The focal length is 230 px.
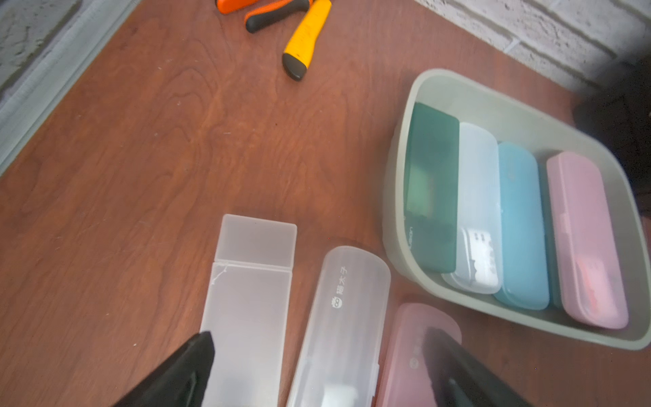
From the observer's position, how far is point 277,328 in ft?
0.670

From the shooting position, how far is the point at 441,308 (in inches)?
10.61

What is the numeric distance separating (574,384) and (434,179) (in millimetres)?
300

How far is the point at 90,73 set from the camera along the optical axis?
0.245 metres

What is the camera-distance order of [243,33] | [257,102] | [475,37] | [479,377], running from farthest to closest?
[475,37], [243,33], [257,102], [479,377]

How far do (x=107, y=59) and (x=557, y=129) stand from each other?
569 mm

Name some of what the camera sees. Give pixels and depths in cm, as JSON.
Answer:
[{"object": "frosted case", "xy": [345, 309], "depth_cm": 22.7}, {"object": "storage box", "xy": [396, 183], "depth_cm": 22.5}]

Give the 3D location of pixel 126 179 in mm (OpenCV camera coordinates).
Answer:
(-193, -27, 226)

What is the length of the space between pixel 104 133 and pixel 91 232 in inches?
3.77

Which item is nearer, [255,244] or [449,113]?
[255,244]

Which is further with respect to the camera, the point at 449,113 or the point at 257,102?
the point at 449,113

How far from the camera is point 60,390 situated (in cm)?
17.6

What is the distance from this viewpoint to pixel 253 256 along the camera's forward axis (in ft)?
0.699

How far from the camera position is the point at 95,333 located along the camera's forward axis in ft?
0.623

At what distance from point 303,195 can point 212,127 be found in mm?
126

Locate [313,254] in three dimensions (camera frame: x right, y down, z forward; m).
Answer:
(-0.009, 0.048, 0.249)

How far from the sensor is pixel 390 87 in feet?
1.116

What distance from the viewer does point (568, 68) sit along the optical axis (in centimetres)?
44.4
